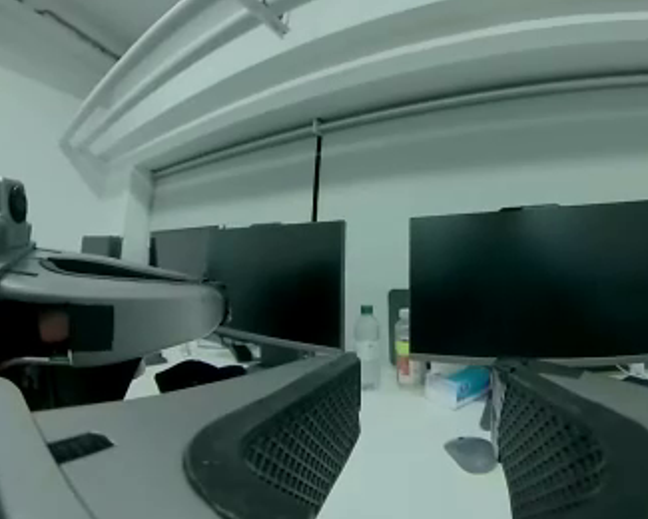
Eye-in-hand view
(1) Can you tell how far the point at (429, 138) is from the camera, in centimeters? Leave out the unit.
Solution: 108.4
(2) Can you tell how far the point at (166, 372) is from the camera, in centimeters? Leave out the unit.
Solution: 75.5
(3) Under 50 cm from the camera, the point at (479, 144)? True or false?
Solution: False.
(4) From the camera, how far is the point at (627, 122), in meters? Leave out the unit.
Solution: 0.627
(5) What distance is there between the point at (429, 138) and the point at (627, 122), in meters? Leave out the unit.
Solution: 0.781
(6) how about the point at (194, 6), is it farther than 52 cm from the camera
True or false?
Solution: True.
